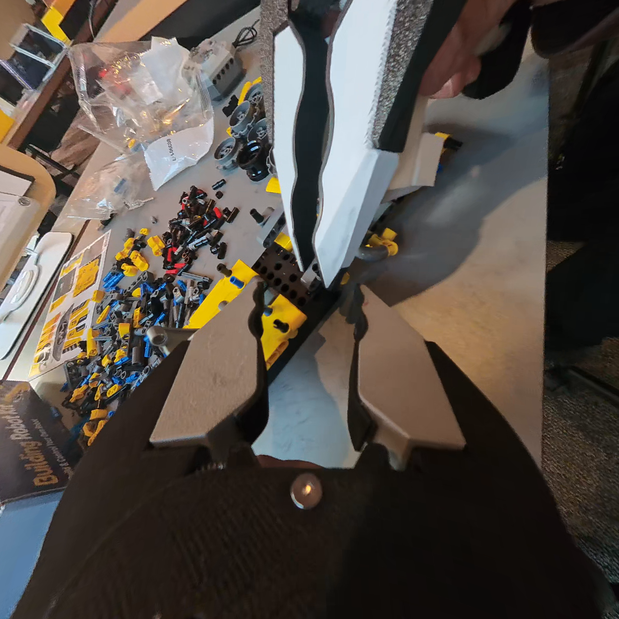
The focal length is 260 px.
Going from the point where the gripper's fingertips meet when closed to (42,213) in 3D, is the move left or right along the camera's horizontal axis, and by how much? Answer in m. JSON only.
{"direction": "left", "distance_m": 0.392}

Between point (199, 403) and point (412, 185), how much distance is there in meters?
0.117

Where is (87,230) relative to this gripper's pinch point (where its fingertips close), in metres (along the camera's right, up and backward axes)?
(-0.365, 0.114, -0.274)

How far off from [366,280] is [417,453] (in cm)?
11.5

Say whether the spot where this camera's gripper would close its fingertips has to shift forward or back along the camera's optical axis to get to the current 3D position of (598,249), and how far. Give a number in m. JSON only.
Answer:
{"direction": "forward", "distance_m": 0.124}

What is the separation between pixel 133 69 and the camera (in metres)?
0.317

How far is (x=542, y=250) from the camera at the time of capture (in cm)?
12.5

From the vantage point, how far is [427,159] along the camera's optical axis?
0.112 meters

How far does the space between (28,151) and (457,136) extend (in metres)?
3.977

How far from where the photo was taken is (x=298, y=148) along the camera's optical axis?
0.116m

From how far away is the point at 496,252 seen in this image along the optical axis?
13.4 cm

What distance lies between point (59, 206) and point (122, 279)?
8.570ft

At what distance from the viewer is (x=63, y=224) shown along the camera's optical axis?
0.492 meters

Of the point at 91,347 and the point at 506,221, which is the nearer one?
the point at 506,221

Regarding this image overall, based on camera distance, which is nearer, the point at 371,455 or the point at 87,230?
the point at 371,455

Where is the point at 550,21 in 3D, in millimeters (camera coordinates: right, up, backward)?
(119, 142, -129)

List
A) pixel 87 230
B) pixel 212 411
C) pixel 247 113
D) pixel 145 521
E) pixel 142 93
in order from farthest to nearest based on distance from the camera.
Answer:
pixel 87 230
pixel 142 93
pixel 247 113
pixel 212 411
pixel 145 521

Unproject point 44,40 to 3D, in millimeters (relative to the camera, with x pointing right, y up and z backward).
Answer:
(-1341, 1366, -1317)

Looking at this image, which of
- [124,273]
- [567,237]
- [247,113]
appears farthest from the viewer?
[567,237]

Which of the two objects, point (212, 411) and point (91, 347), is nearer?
point (212, 411)

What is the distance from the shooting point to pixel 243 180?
10.37 inches

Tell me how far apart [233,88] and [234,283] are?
339mm

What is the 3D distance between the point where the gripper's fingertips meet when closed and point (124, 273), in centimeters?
26.9

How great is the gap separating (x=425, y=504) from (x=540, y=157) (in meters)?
0.181

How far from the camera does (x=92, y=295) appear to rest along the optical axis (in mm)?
335

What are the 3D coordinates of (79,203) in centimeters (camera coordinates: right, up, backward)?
(-29.0, 13.3, -32.8)

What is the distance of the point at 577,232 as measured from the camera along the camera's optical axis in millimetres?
597
